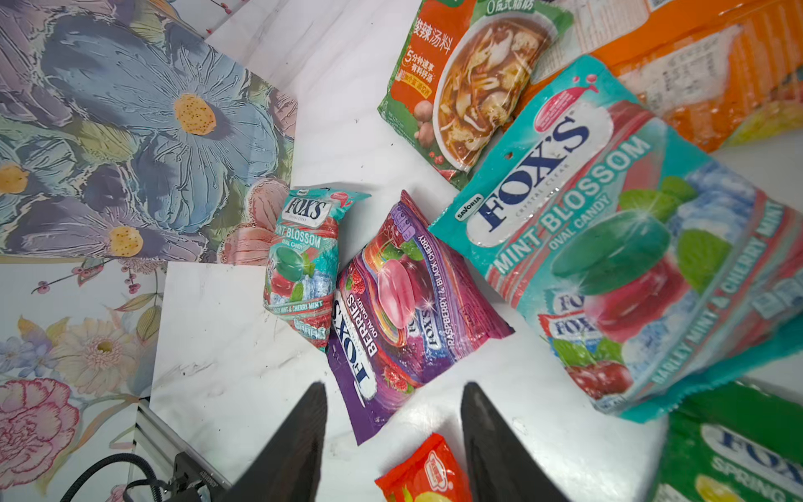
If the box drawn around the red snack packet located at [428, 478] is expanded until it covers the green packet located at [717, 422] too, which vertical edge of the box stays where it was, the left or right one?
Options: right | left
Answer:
left
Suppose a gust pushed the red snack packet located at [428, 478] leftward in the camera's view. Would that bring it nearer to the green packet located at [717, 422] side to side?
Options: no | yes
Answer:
no
